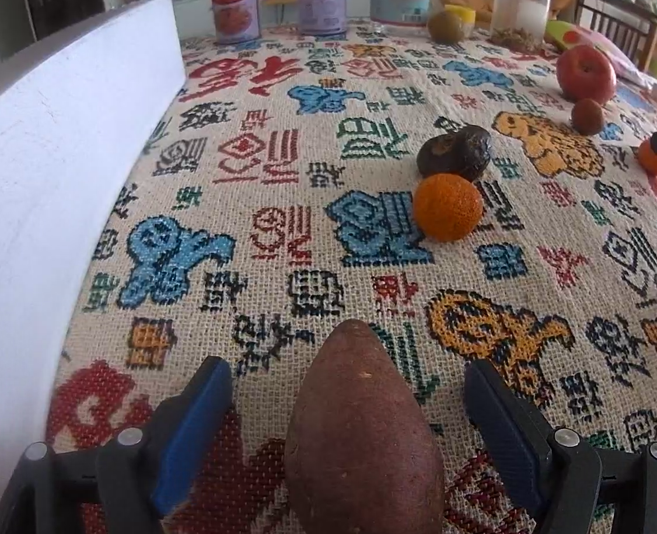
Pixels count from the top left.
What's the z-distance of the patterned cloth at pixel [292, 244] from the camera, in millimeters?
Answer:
about 161 mm
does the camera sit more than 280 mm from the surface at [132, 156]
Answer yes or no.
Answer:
no
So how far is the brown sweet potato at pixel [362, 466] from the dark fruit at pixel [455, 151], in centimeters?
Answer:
about 15.0 cm
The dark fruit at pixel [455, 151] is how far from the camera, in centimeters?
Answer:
about 16.6 cm
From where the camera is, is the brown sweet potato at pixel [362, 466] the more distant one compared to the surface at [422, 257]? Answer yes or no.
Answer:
no
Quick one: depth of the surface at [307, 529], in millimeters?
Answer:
about 70 mm
